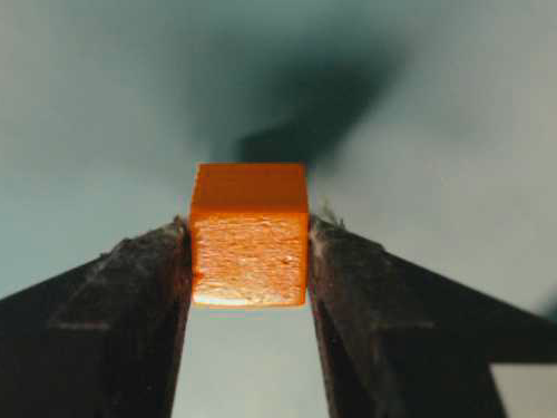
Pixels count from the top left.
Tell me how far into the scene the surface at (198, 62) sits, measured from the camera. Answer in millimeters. 177 millimeters
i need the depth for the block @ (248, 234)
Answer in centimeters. 13.9 centimeters
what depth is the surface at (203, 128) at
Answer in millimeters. 184 millimeters
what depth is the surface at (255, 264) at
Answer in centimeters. 14.1 centimeters
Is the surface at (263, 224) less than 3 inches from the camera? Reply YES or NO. NO
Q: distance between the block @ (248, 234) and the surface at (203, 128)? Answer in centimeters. 5.3 centimeters
